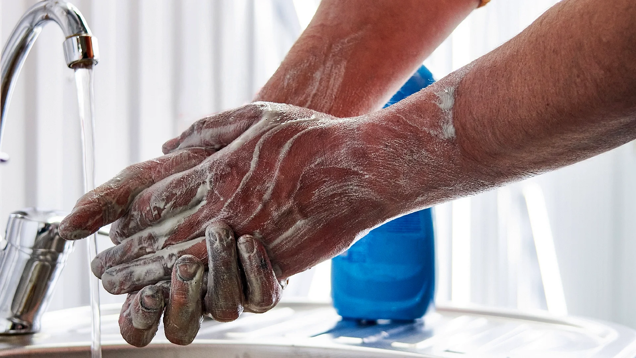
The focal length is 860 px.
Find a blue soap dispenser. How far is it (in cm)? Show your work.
Position in the image: (389, 259)
Edge pixels: (375, 320), (430, 73)
Apparent size = sqrt((430 - 375)^2 + (320 - 73)^2) = 253 px
True size ≈ 19.5 cm
Distance = focal length * true size / apparent size = 860 * 19.5 / 253 = 66.3 cm
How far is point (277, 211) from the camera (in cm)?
51.6
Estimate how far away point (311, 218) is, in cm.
51.8
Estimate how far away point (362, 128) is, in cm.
51.7
